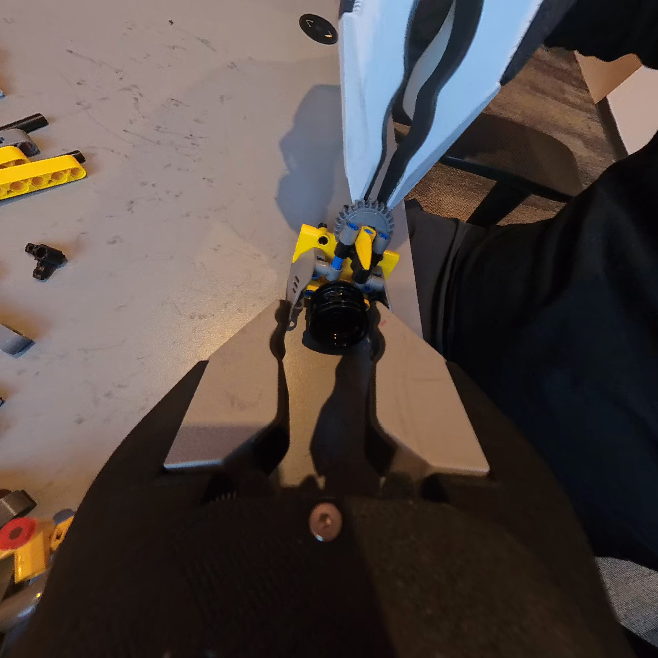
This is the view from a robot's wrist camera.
**Question:** Guess how far pixel (533, 513) is from the lens. Give it in centimetres.
**Answer:** Around 5.4 cm.

**Question:** Guess how far pixel (434, 80) is from the lens. Give it in centimetres.
**Answer:** Around 10.7 cm.

**Question:** Guess how far pixel (117, 562) is from the lens. Give it in centimetres.
**Answer:** Around 4.8 cm.

**Question:** Guess how far pixel (592, 390) is from the lens. Give it in centimetres.
**Answer:** Around 18.3 cm.

**Question:** Guess how far pixel (324, 563) is from the lens. Give it in centimetres.
**Answer:** Around 4.5 cm.

